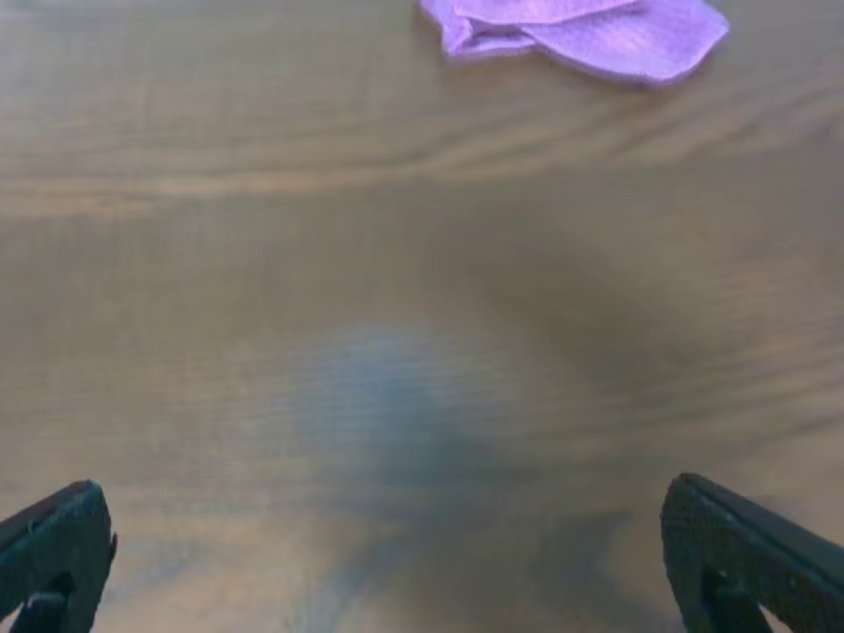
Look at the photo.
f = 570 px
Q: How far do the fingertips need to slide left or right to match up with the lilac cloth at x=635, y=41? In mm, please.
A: right 160
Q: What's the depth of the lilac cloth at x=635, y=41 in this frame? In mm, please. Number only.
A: 352
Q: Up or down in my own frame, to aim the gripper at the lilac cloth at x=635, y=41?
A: up
